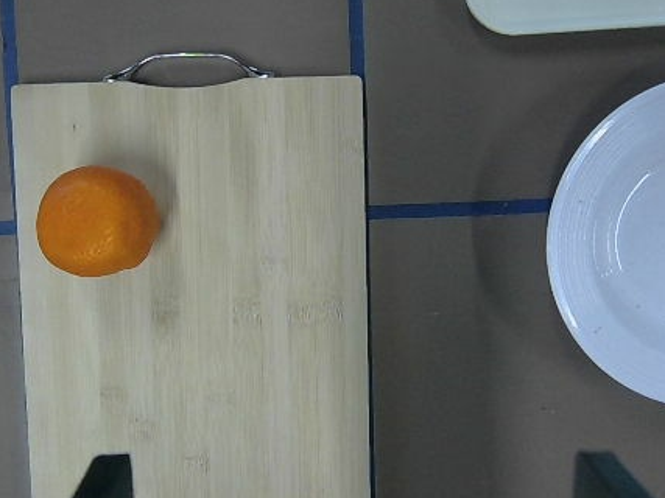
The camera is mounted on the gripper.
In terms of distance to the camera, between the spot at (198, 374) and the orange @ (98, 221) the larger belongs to the spot at (198, 374).
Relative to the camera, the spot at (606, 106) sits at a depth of 51 centimetres.
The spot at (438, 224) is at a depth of 52 centimetres.
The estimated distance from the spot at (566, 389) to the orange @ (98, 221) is 35 centimetres.
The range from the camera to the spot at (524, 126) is 51 centimetres.
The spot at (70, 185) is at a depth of 44 centimetres.
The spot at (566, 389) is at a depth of 54 centimetres.
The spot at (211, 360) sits 51 centimetres from the camera.
